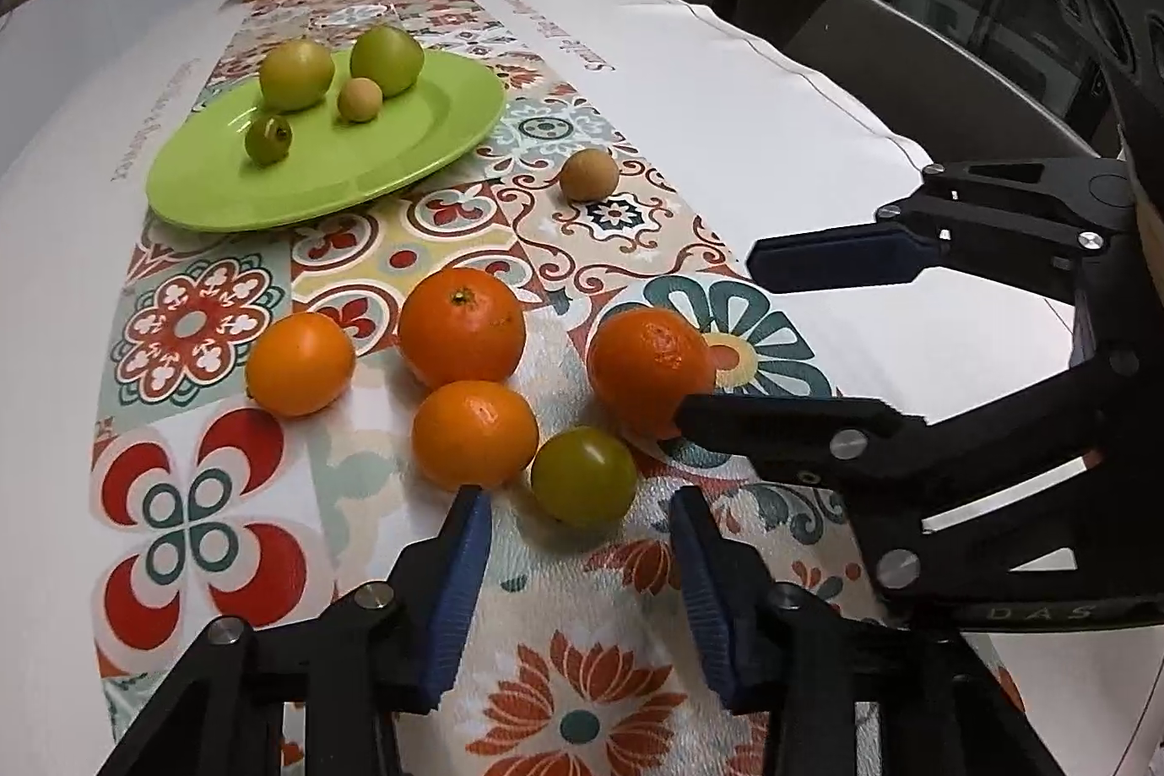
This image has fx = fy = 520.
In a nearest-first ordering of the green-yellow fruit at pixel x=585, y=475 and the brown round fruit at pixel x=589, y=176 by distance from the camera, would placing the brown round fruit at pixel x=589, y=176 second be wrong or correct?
correct
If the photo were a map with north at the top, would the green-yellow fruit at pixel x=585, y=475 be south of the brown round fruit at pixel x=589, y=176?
yes
